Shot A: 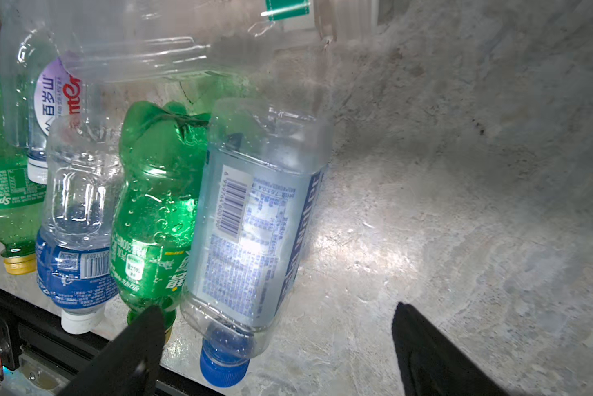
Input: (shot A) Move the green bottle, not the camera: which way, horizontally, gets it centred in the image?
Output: Right
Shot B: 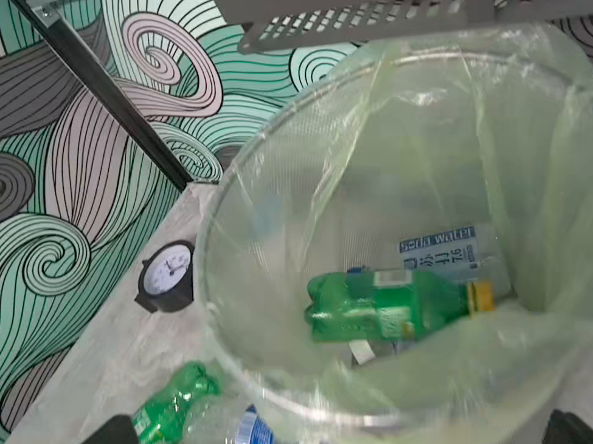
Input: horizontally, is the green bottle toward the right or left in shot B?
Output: Right
